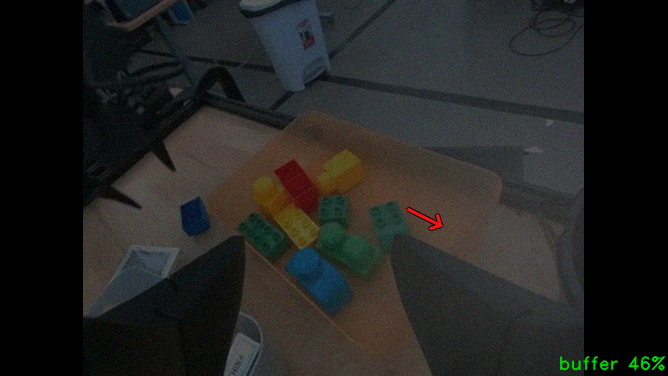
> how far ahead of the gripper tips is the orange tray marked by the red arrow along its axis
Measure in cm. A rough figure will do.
21
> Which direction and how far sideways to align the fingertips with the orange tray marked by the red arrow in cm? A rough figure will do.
right by 15
